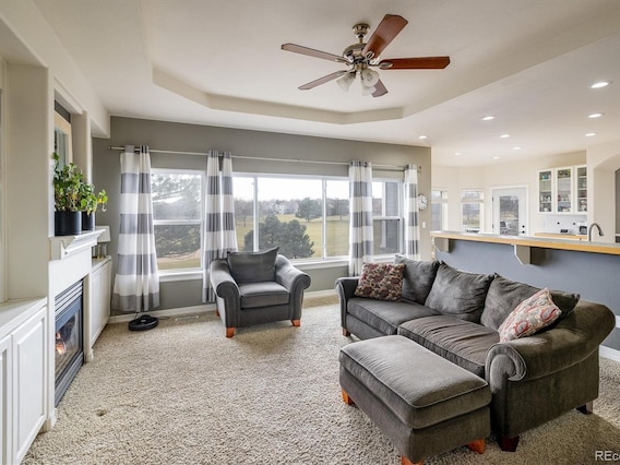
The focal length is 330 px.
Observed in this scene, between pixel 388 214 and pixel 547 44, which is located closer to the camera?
pixel 547 44

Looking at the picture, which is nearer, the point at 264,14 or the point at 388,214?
the point at 264,14

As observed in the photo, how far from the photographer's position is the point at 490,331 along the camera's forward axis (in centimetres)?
248

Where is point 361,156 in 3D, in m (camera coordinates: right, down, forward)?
(0.89, -1.30, 5.60)

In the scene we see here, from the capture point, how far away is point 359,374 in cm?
205

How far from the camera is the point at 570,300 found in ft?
6.80

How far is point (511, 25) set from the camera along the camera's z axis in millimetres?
2478

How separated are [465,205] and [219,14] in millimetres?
7715

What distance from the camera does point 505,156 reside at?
23.2 feet

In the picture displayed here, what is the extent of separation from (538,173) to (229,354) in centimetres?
747

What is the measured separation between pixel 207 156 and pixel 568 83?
4.19 meters

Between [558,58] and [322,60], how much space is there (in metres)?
1.96

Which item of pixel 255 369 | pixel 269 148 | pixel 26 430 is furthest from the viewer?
pixel 269 148

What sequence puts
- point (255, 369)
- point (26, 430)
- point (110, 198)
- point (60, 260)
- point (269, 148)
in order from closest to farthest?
1. point (26, 430)
2. point (60, 260)
3. point (255, 369)
4. point (110, 198)
5. point (269, 148)

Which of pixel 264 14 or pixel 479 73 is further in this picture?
pixel 479 73

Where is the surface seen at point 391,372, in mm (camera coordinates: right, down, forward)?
(470, 808, 1874)

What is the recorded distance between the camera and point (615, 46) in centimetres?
239

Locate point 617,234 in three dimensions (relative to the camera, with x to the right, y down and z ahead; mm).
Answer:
(6355, 33, 6628)

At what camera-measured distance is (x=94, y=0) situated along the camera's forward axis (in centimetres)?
200

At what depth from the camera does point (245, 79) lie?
3515 mm

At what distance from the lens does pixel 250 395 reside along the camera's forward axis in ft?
8.20

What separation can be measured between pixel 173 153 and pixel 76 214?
7.31 ft

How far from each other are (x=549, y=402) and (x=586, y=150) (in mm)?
6163
